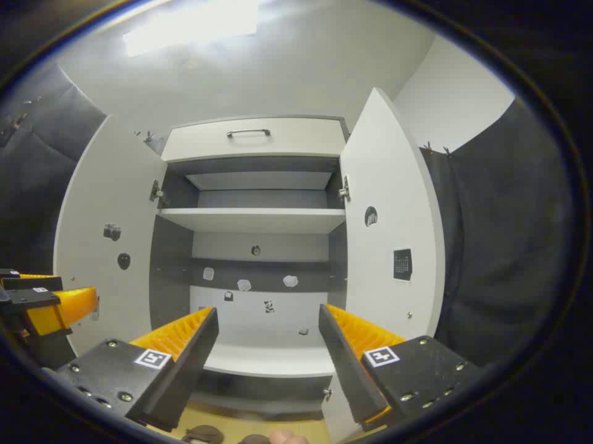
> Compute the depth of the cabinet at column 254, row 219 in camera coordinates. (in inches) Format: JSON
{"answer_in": 19.2}
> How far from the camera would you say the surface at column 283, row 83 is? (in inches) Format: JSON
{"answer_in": 58.7}
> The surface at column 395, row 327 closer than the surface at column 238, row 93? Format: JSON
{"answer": true}
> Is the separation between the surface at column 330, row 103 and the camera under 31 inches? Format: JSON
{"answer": false}
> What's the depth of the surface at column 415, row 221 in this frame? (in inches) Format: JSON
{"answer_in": 7.7}
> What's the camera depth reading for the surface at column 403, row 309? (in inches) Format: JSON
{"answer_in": 7.6}
